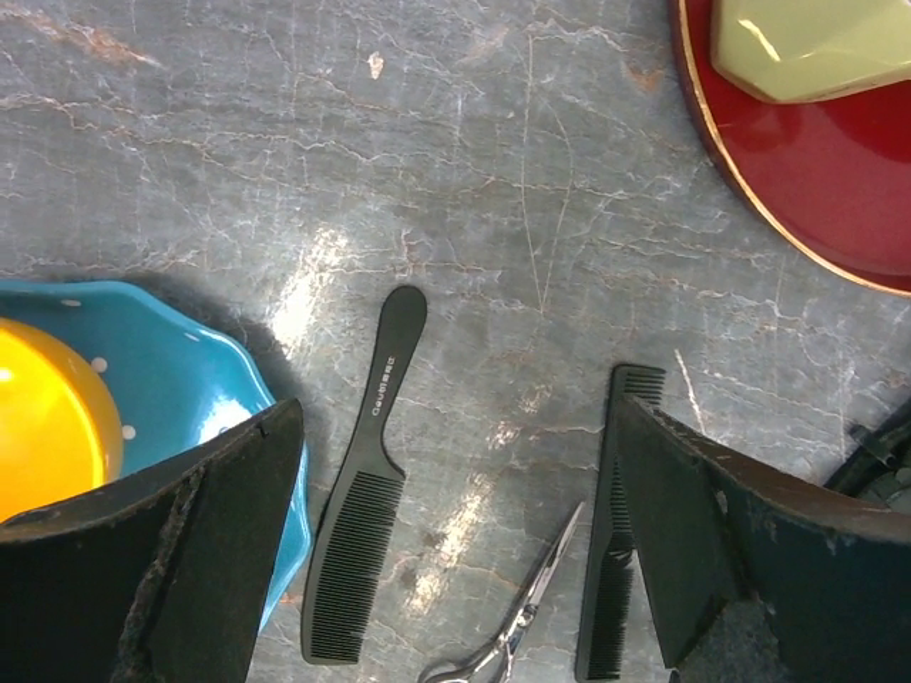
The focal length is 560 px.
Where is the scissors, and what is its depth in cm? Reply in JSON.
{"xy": [504, 646], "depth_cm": 30.6}
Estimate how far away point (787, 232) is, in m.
0.25
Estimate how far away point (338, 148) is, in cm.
25.3
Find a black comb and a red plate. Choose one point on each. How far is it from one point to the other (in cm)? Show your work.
Black comb: at (359, 518), depth: about 28.1 cm
Red plate: at (823, 170), depth: about 27.6 cm
Difference across the image: about 29.2 cm
Depth difference = 28.1 - 27.6 = 0.5 cm
Distance = sqrt(difference across the image^2 + depth difference^2) = sqrt(29.2^2 + 0.5^2) = 29.2 cm
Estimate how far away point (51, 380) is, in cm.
19.3
